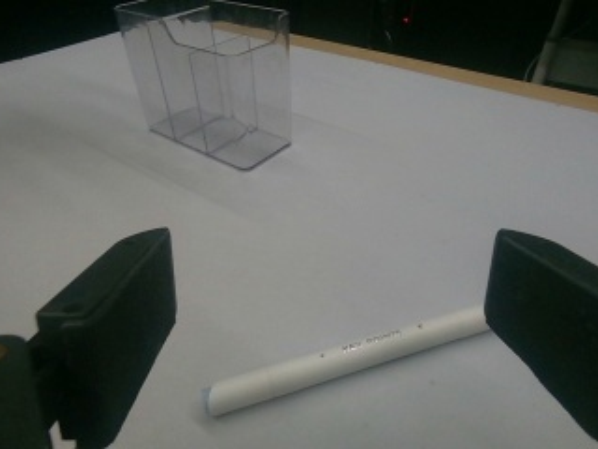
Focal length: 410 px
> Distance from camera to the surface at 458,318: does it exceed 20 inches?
no
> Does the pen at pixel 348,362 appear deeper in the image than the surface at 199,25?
no
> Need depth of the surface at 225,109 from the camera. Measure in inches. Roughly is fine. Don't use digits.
eleven inches
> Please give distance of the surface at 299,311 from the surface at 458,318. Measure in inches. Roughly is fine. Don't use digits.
three inches
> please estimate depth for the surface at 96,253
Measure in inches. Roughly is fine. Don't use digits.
nine inches
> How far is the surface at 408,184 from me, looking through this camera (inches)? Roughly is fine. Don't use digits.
twelve inches
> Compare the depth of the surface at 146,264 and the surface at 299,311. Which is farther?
the surface at 299,311
